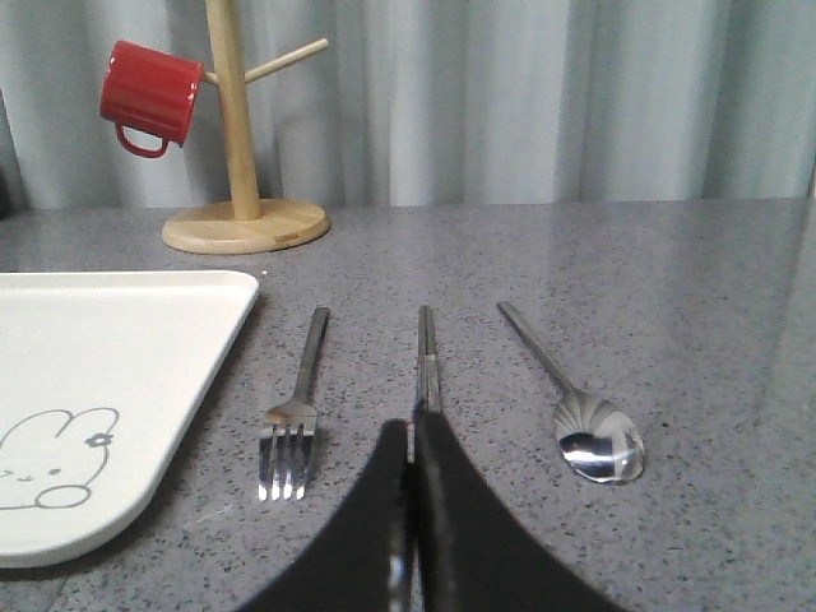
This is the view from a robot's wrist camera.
Hey, is the fork at (284, 443) more than 21 cm away from the gripper's fingertips if you measure in a straight line? Return JSON. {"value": false}
Looking at this image, would you say the spoon at (599, 439) sits to the right of the gripper? Return JSON. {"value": true}
what's the camera-frame offset from the tray at (111, 356) to the spoon at (599, 439) (left/right, up/down, forward/back)? Answer in cm. A rough figure will do. Count right and up and forward as positive. Return JSON. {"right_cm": 25, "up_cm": -3, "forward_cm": -9}
